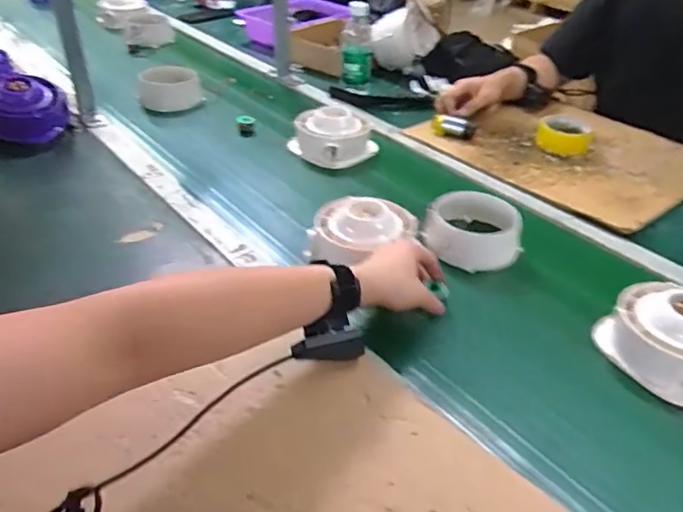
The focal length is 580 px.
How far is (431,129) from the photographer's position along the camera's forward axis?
42.55 inches

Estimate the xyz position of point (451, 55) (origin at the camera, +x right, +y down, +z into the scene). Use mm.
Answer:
(236, -432, 1254)

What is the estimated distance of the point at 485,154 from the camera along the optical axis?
1.007 meters

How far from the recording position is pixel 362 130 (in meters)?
0.990

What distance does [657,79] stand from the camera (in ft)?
3.676

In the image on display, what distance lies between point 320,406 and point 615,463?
0.305 metres

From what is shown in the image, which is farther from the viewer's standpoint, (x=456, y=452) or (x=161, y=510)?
(x=456, y=452)

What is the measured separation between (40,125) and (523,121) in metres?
0.850

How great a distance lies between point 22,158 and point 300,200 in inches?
17.38

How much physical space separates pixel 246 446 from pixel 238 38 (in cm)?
117.1

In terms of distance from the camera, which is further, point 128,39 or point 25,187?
point 128,39

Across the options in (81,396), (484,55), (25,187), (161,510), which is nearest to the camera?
(81,396)

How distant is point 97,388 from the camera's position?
0.419 meters

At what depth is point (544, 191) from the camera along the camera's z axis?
91.3 centimetres

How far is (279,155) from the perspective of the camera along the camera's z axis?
0.981 m

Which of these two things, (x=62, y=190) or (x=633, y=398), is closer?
(x=633, y=398)

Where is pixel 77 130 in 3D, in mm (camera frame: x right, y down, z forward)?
(-434, -207, 959)

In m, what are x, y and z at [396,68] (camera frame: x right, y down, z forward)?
(0.120, -0.407, 1.266)

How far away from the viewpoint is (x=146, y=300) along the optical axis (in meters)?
0.426

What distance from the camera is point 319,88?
46.17 inches

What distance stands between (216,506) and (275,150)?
65.4cm

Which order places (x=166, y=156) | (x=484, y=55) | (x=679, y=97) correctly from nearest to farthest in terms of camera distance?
(x=166, y=156) < (x=679, y=97) < (x=484, y=55)

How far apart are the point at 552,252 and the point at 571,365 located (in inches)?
6.92
